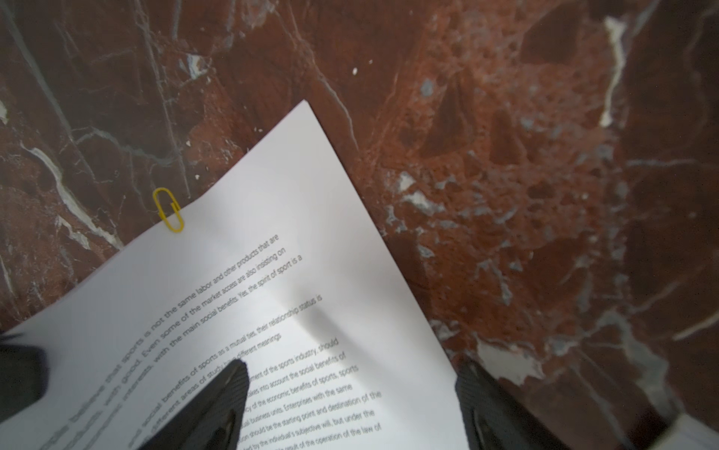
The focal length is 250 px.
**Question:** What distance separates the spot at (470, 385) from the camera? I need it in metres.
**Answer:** 0.085 m

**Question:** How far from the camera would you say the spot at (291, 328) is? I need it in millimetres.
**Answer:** 119 mm

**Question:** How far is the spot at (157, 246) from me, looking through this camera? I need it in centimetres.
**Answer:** 14.1 cm

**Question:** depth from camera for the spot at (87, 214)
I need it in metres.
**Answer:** 0.158 m

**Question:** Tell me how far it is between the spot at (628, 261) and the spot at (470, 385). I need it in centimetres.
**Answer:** 6.0 cm

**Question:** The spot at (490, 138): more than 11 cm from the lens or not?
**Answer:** No

